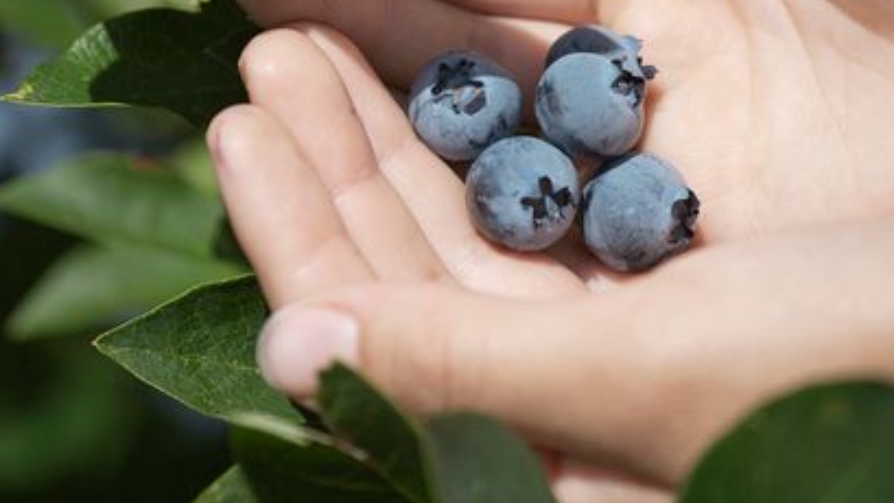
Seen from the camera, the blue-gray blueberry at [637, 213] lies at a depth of thirty-three centimetres.
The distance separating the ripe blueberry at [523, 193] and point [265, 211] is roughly four centimetres.
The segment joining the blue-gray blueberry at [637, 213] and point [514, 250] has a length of two centimetres.
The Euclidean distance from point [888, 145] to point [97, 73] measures twelve centimetres.
